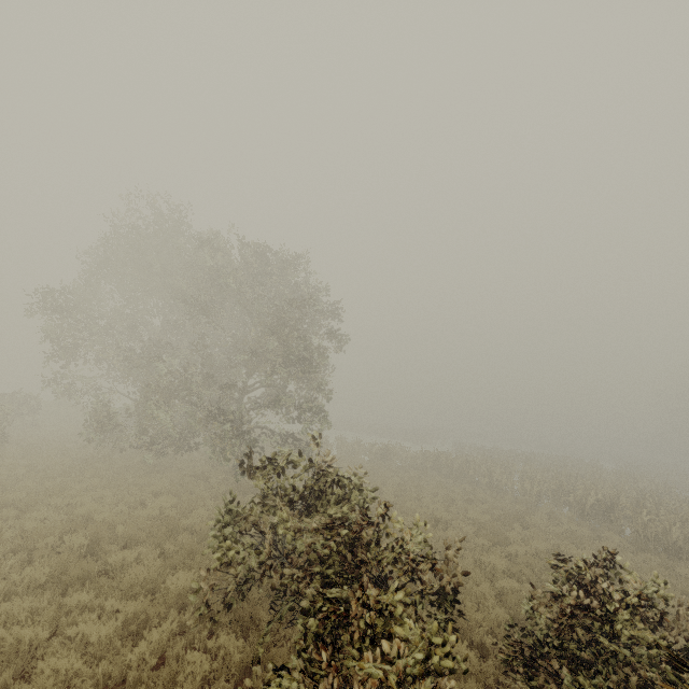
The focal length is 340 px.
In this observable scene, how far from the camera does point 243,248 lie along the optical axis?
17.1m

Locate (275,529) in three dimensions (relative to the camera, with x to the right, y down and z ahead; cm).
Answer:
(-127, 339, 632)

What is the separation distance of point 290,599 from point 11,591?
238 inches

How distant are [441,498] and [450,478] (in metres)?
6.57

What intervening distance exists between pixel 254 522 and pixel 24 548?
22.6 ft

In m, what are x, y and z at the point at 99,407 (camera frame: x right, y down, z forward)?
(-12.21, 3.14, 17.17)

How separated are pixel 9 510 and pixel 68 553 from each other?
387 centimetres

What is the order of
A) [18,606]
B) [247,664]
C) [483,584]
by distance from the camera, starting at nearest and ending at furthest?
[247,664] → [18,606] → [483,584]

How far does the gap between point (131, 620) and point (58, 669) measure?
144 cm

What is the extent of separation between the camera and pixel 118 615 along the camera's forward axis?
6148 millimetres

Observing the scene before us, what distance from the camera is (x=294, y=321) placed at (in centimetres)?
1653

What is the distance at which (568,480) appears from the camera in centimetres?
2309

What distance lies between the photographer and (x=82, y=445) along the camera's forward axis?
19.8 metres

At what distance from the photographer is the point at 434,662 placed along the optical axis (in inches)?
131

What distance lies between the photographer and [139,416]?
2080 centimetres

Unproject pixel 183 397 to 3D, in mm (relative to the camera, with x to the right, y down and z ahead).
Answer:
(-8095, 2680, 17328)

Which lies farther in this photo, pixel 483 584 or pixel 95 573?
pixel 483 584

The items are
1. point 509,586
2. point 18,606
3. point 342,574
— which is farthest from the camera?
point 509,586

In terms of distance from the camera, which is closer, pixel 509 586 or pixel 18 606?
pixel 18 606

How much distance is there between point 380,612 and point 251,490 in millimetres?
13721

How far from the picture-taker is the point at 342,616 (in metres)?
3.76

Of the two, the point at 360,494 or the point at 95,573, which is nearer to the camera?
the point at 360,494
